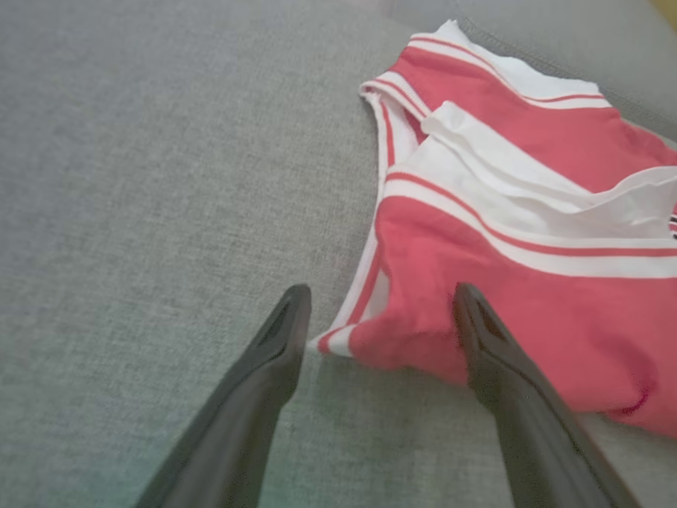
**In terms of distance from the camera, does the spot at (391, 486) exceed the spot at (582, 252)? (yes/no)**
no

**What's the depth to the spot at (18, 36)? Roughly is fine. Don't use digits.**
one hundred sixty-one millimetres

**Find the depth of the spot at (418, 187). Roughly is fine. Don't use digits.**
one hundred thirty-three millimetres

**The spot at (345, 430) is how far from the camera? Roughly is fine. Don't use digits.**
one hundred five millimetres

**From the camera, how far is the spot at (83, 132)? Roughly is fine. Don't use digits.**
one hundred thirty-nine millimetres

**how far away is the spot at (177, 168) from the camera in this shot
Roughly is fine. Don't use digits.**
one hundred thirty-nine millimetres

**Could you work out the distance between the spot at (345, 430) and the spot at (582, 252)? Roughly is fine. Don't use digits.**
one hundred nineteen millimetres

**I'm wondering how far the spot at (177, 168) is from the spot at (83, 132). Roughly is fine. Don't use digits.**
thirty-five millimetres

